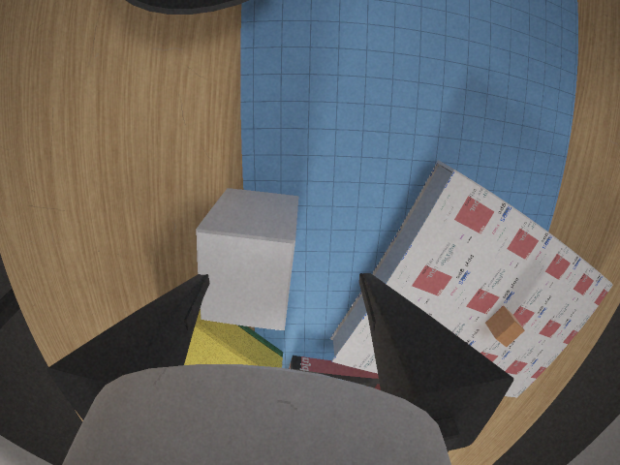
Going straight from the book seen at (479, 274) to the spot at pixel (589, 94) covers 17.6cm.
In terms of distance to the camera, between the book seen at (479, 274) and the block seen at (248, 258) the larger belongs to the book.
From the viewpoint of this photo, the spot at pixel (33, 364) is 153.5cm away.
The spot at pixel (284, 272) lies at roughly 14.8cm from the camera.
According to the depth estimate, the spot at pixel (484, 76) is 16.6cm from the camera.
